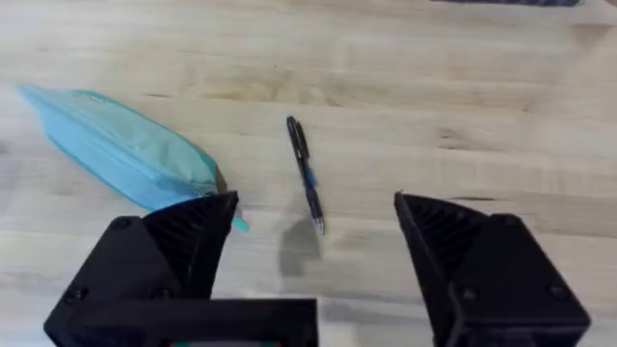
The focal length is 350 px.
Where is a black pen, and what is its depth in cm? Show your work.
Position in the image: (306, 173)
Edges: (291, 116), (323, 233)
Span in pixels = √((323 - 291)² + (233 - 116)²) = 121 px
Real span ≈ 14.5 cm
Distance from the camera = focal length · real span / span in pixels = 350 · 14.5 / 121 = 41.9 cm
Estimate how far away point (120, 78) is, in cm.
45.8
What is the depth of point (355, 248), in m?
0.400
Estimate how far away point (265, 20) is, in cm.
47.2
